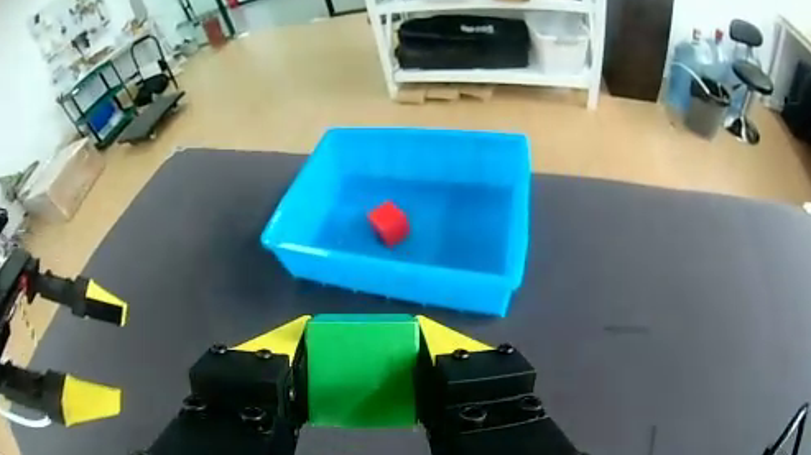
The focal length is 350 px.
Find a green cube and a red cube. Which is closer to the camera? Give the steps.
Green cube: at (362, 357), depth ≈ 9.4 cm
Red cube: at (387, 217), depth ≈ 34.4 cm
Depths: 9.4 < 34.4
Answer: green cube
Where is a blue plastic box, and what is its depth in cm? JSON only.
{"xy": [456, 183], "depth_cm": 39.0}
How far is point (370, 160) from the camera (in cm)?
40.6
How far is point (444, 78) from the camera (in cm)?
170.9
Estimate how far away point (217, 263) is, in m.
0.393
